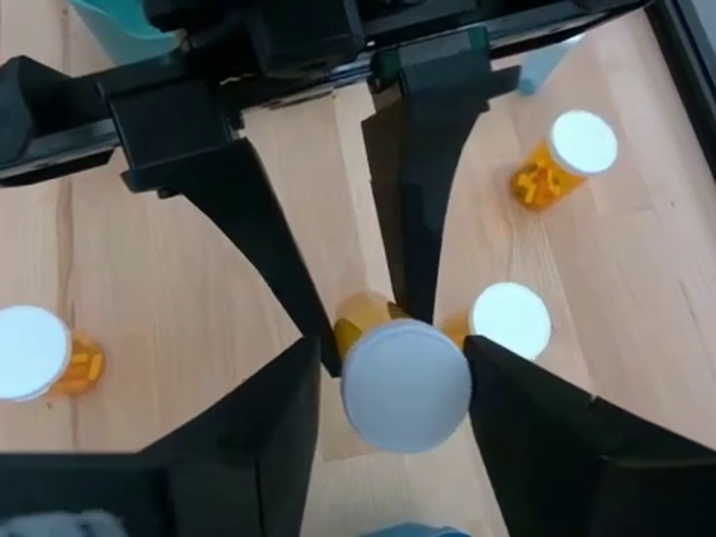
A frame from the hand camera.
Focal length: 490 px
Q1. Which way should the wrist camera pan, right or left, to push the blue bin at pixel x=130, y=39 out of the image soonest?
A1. Right.

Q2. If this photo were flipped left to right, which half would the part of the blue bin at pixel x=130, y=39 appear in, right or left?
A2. Right.

